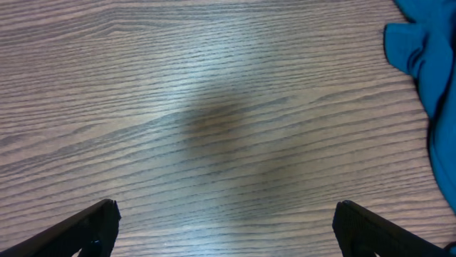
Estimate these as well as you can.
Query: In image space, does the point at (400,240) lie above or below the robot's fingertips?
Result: below
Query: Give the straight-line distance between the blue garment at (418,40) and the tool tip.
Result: 236 millimetres
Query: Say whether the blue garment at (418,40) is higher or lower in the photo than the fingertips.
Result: higher
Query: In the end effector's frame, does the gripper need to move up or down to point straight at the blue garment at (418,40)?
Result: up
